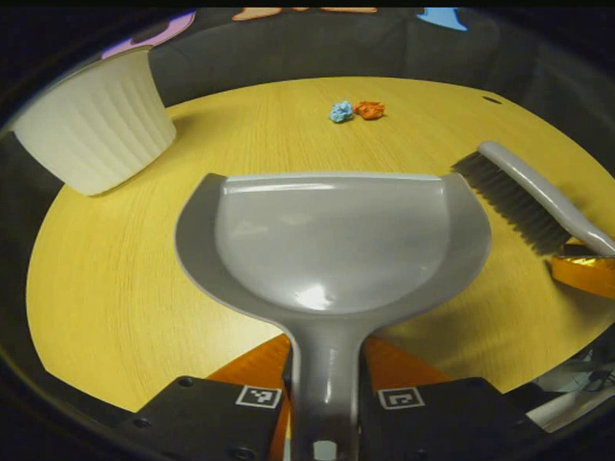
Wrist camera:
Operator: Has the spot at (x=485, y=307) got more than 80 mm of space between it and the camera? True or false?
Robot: True.
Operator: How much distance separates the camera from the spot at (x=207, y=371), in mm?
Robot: 129 mm.
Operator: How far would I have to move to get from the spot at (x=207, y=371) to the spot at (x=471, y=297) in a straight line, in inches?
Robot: 7.6 in.
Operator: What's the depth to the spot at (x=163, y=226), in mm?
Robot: 211 mm.
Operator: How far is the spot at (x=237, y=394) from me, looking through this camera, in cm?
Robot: 6.8 cm.
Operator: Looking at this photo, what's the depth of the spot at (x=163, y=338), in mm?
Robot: 145 mm.
